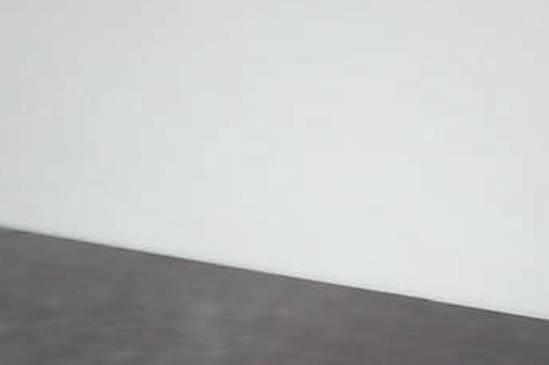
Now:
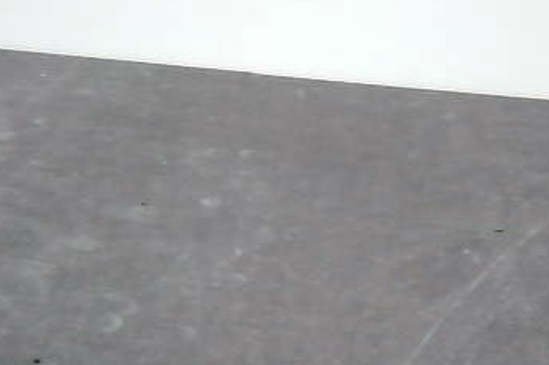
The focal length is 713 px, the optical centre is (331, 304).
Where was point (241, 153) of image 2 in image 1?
out of view
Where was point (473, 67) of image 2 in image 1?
out of view
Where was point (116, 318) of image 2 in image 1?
out of view
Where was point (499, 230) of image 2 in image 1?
out of view
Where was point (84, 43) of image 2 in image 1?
[288, 265]
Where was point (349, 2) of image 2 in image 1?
[526, 248]
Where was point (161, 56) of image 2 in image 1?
[350, 280]
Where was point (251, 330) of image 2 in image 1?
out of view
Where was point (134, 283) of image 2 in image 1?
out of view
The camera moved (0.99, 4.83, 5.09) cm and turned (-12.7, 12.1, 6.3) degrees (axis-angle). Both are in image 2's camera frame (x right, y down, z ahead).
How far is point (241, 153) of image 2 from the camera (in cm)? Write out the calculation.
Same point in image 1: out of view, so can't triangulate
Depth ≈ 52.6 cm
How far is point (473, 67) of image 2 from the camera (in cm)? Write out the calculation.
Same point in image 1: out of view, so can't triangulate
Depth ≈ 68.3 cm
